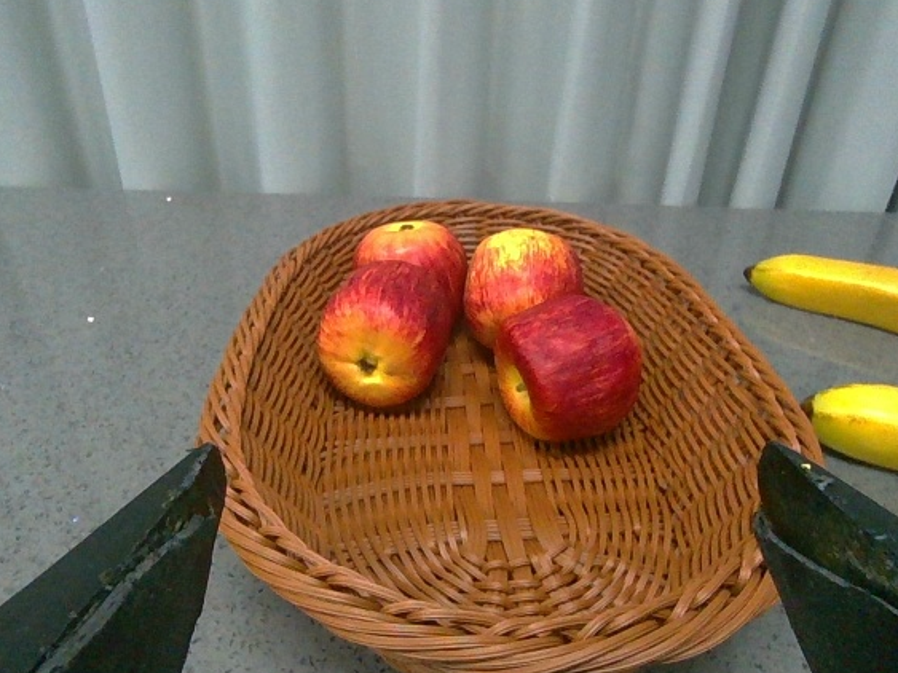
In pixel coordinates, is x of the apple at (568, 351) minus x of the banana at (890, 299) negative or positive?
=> Negative.
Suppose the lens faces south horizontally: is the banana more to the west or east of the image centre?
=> West.
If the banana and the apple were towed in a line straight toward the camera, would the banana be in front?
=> No.
